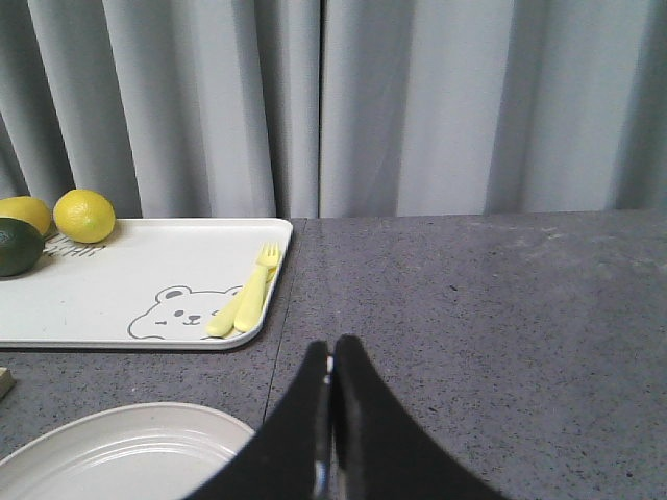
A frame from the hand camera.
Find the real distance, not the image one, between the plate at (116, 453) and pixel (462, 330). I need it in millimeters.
297 millimeters
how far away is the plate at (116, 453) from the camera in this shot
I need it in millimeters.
348 millimeters
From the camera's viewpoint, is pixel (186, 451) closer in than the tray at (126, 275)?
yes
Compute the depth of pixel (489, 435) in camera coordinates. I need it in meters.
0.358 meters
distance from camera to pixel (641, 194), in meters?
0.716 meters
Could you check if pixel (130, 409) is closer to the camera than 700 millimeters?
yes
